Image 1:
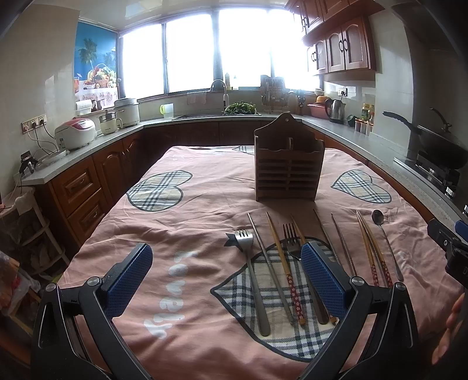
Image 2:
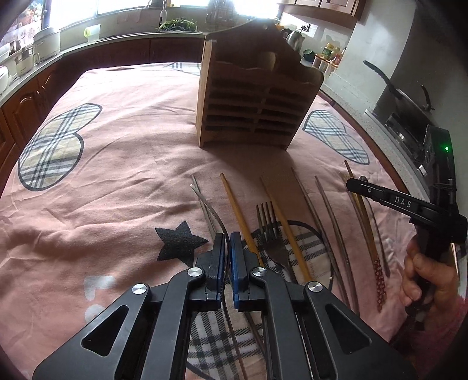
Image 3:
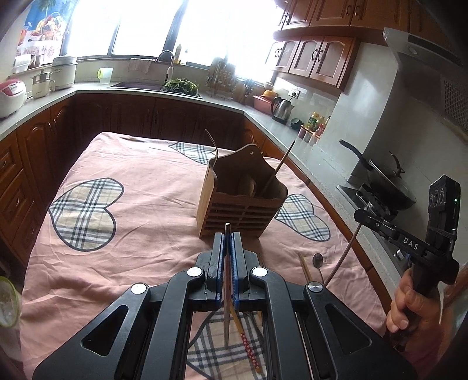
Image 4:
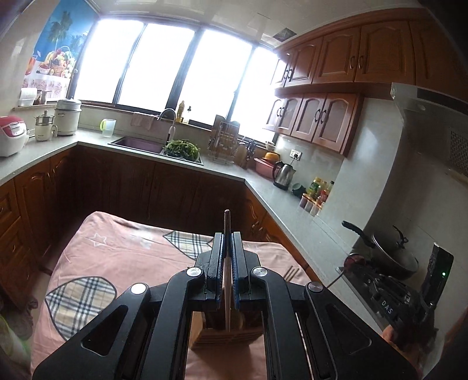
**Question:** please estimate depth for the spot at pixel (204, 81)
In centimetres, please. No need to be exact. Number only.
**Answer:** 176

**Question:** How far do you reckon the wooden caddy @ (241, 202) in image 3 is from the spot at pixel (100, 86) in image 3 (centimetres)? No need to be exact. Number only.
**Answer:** 157

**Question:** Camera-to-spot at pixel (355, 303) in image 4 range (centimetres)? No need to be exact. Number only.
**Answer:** 42

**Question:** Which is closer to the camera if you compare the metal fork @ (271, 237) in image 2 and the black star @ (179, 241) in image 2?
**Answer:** black star

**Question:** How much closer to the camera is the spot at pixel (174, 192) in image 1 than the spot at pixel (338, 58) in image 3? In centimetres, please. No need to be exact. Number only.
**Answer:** 33

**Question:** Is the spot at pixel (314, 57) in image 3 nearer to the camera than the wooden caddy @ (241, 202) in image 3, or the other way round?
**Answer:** wooden caddy @ (241, 202) in image 3

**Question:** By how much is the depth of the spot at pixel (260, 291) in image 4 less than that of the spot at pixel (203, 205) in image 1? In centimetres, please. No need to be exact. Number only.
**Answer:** 31

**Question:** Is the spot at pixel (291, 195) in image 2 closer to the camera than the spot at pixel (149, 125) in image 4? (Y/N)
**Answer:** Y.

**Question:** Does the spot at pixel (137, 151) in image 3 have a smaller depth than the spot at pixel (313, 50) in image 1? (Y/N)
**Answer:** Y.

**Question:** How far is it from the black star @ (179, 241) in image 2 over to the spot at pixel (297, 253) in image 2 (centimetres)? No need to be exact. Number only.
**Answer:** 12

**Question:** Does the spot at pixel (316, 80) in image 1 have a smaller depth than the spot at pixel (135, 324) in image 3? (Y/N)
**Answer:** N.

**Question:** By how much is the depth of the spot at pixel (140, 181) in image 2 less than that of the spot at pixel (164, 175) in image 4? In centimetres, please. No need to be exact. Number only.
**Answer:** 114

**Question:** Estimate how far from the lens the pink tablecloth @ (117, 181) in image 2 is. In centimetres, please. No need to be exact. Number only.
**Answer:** 17

